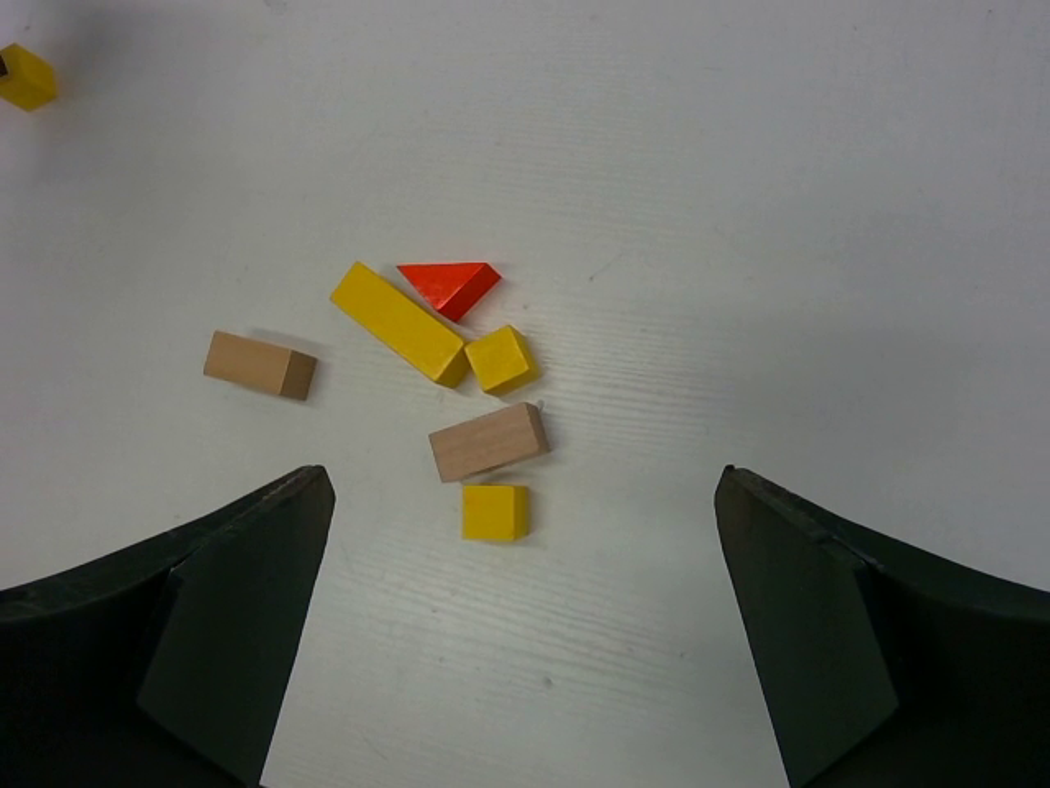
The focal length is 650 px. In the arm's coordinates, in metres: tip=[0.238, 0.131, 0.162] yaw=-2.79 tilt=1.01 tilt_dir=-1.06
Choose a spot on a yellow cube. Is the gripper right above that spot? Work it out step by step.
Yellow cube: at (499, 358)
Where the gripper would land: (606, 480)
Offset right in the image ≈ -0.046 m
Offset up in the image ≈ 0.056 m
Image right, in the arm's axes = (cos(yaw), sin(yaw)) = (cos(-2.79), sin(-2.79)) = (-0.939, -0.344)
Image up, in the arm's axes = (-sin(yaw), cos(yaw)) = (0.344, -0.939)
Move = offset right × image right + offset up × image up = -0.046 × (-0.939, -0.344) + 0.056 × (0.344, -0.939) = (0.062, -0.037) m
Target = tip + move = (0.238, 0.131) + (0.062, -0.037) = (0.300, 0.094) m
Distance to move = √(0.062² + (-0.037)²) = 0.072 m
Lined up (within 0.02 m)? 0.072 ≥ 0.02, so no
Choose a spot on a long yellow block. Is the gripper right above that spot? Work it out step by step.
Long yellow block: at (399, 324)
Where the gripper would land: (606, 480)
Offset right in the image ≈ -0.097 m
Offset up in the image ≈ 0.076 m
Image right, in the arm's axes = (cos(yaw), sin(yaw)) = (cos(-2.79), sin(-2.79)) = (-0.939, -0.344)
Image up, in the arm's axes = (-sin(yaw), cos(yaw)) = (0.344, -0.939)
Move = offset right × image right + offset up × image up = -0.097 × (-0.939, -0.344) + 0.076 × (0.344, -0.939) = (0.117, -0.038) m
Target = tip + move = (0.238, 0.131) + (0.117, -0.038) = (0.355, 0.093) m
Distance to move = √(0.117² + (-0.038)²) = 0.123 m
Lined up (within 0.02 m)? 0.123 ≥ 0.02, so no
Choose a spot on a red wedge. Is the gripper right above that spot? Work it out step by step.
Red wedge: at (450, 284)
Where the gripper would land: (606, 480)
Offset right in the image ≈ -0.070 m
Offset up in the image ≈ 0.093 m
Image right, in the arm's axes = (cos(yaw), sin(yaw)) = (cos(-2.79), sin(-2.79)) = (-0.939, -0.344)
Image up, in the arm's axes = (-sin(yaw), cos(yaw)) = (0.344, -0.939)
Move = offset right × image right + offset up × image up = -0.070 × (-0.939, -0.344) + 0.093 × (0.344, -0.939) = (0.098, -0.063) m
Target = tip + move = (0.238, 0.131) + (0.098, -0.063) = (0.336, 0.068) m
Distance to move = √(0.098² + (-0.063)²) = 0.117 m
Lined up (within 0.02 m)? 0.117 ≥ 0.02, so no
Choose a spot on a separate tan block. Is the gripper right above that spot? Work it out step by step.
Separate tan block: at (260, 365)
Where the gripper would land: (606, 480)
Offset right in the image ≈ -0.175 m
Offset up in the image ≈ 0.059 m
Image right, in the arm's axes = (cos(yaw), sin(yaw)) = (cos(-2.79), sin(-2.79)) = (-0.939, -0.344)
Image up, in the arm's axes = (-sin(yaw), cos(yaw)) = (0.344, -0.939)
Move = offset right × image right + offset up × image up = -0.175 × (-0.939, -0.344) + 0.059 × (0.344, -0.939) = (0.185, 0.005) m
Target = tip + move = (0.238, 0.131) + (0.185, 0.005) = (0.423, 0.136) m
Distance to move = √(0.185² + 0.005²) = 0.185 m
Lined up (within 0.02 m)? 0.185 ≥ 0.02, so no
